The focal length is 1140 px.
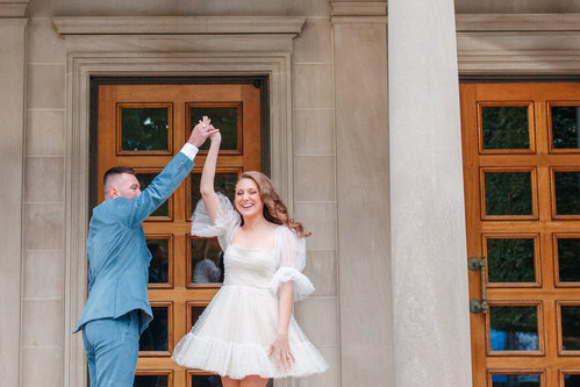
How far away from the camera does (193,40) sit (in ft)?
30.8

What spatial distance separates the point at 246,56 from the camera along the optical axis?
9.42 meters

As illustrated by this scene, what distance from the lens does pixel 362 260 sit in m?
9.27

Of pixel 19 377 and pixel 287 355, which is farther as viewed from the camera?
pixel 19 377

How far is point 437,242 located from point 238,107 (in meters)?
3.59

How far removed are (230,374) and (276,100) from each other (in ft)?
11.9

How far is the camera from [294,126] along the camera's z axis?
9.39m

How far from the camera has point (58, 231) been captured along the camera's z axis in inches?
361

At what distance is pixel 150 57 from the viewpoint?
9377mm

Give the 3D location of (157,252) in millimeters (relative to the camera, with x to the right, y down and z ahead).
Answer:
(-1107, 495, 9485)

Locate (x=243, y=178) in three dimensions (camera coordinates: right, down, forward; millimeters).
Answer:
(-266, -87, 6487)

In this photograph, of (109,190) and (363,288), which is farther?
(363,288)

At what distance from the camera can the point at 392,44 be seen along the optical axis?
661cm

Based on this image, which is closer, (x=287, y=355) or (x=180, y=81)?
(x=287, y=355)

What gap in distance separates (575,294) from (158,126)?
3.71m

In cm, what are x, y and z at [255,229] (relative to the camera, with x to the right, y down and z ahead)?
(-20, 20, 654)

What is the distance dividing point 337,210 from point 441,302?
118 inches

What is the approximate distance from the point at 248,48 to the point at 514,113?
232cm

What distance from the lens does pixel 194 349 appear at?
634 cm

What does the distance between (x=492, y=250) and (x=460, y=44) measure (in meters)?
1.73

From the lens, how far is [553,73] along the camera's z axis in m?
9.69
